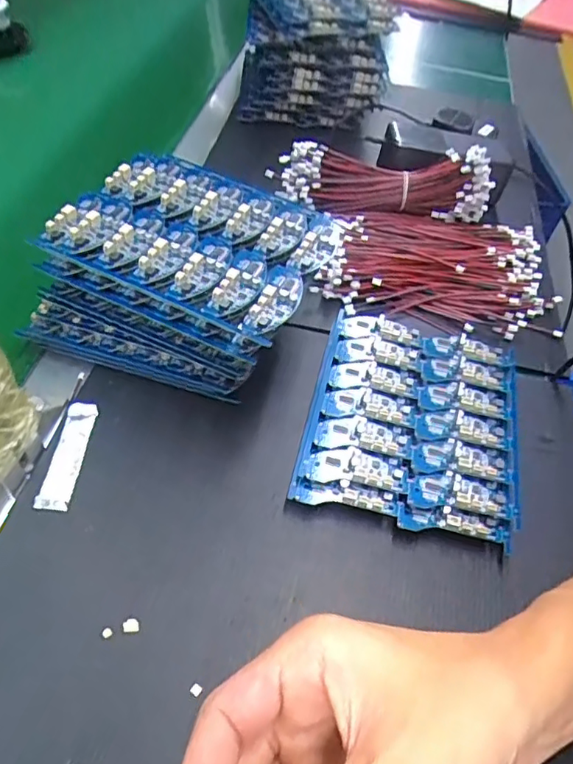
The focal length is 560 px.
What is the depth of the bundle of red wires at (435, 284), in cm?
51.1
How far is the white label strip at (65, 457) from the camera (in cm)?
36.4
